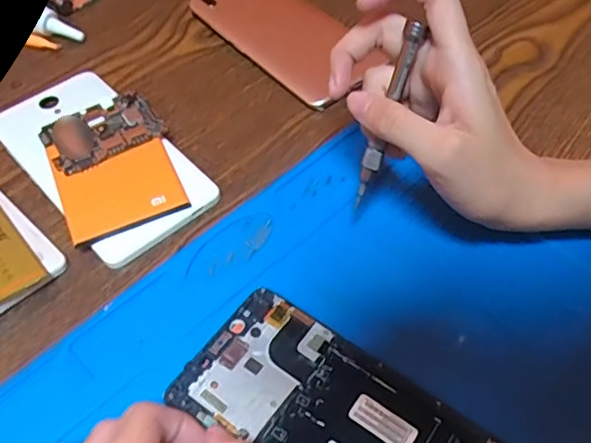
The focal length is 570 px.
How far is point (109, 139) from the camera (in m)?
0.348
